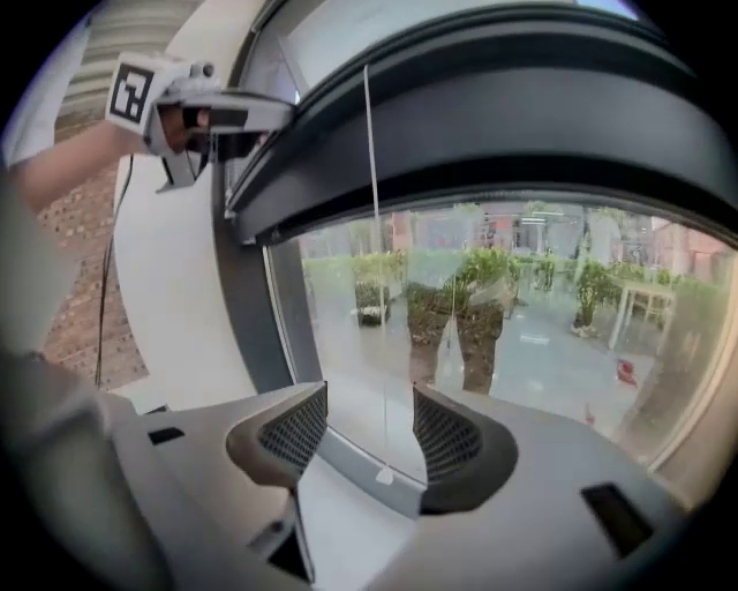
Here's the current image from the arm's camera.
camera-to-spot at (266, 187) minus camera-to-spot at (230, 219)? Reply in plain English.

That's about -12.5 cm.

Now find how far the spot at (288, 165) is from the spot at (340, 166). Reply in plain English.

Roughly 8.5 cm.

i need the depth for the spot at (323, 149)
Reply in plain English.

Around 12.5 cm.

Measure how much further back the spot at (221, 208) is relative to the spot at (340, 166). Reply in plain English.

Estimated 18.5 cm.

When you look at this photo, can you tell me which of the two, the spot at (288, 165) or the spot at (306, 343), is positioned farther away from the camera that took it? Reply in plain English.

The spot at (306, 343) sits farther back.

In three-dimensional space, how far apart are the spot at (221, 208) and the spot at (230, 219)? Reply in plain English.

Best guess: 3.7 cm.

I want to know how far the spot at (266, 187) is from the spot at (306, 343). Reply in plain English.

It's about 43.4 cm.

